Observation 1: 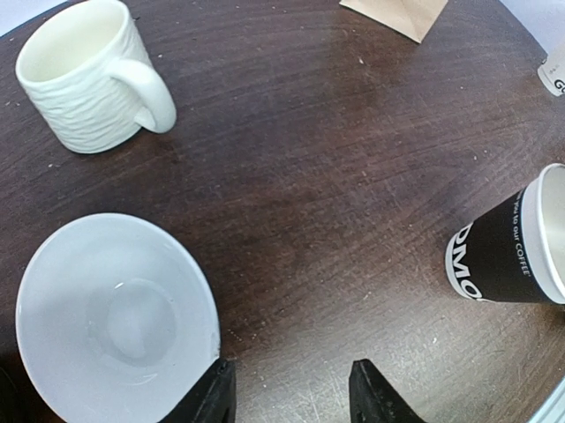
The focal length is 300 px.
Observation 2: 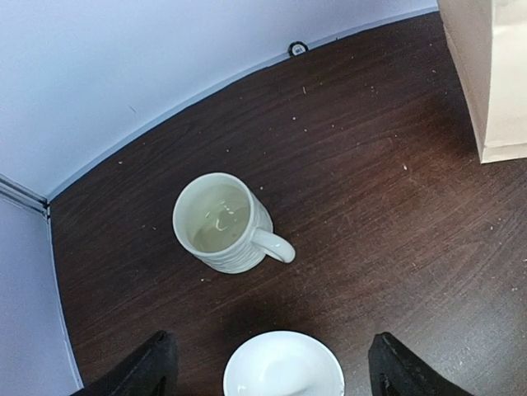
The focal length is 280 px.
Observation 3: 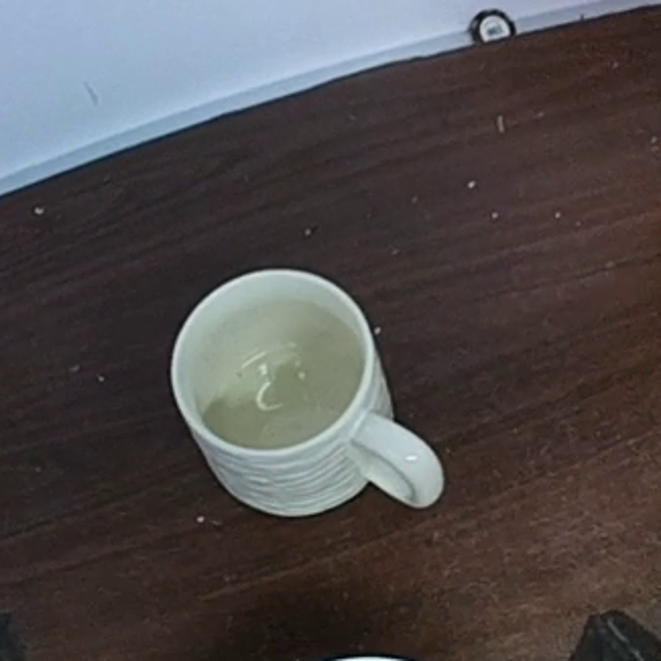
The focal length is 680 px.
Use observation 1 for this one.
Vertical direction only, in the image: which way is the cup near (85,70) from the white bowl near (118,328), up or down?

Up.

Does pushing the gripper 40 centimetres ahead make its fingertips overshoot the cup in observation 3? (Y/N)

Y.

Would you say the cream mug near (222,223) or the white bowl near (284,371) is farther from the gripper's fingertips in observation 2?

The cream mug.

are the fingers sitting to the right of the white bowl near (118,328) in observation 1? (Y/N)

Y.

